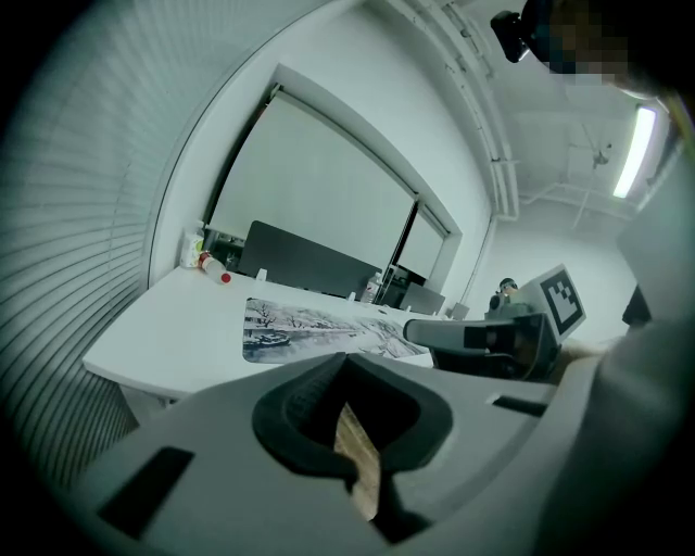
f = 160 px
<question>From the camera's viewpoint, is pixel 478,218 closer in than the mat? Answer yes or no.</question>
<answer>No</answer>
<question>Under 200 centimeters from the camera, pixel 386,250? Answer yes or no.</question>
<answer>Yes</answer>
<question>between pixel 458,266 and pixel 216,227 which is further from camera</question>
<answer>Looking at pixel 458,266 and pixel 216,227, the one further back is pixel 458,266.</answer>
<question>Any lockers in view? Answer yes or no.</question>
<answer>No</answer>
